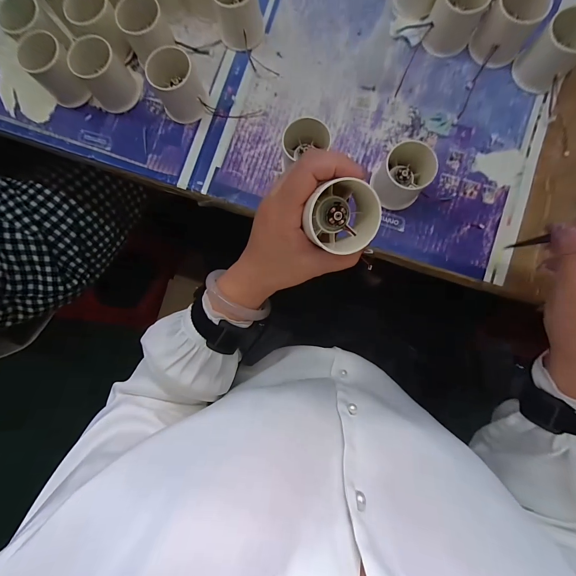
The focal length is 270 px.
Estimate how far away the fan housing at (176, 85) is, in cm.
31.8
